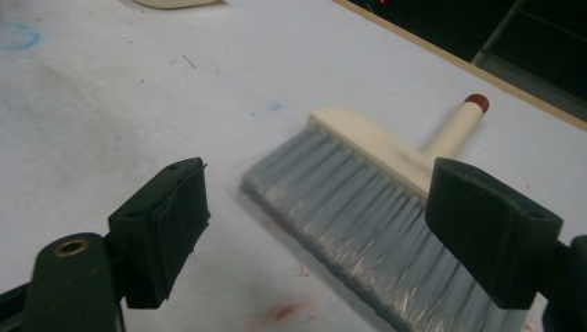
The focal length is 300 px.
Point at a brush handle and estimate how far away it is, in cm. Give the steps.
Location: (458, 126)
Edges: (448, 120), (468, 137)
Size in the image = sqrt((468 - 448)**2 + (137 - 120)**2) = 26 px
Physical size ~ 2.0 cm
Depth = focal length * physical size / size in the image = 300 * 2.0 / 26 = 23.1 cm
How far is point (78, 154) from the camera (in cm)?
16.5
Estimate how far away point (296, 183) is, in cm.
16.5
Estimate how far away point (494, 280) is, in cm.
7.2
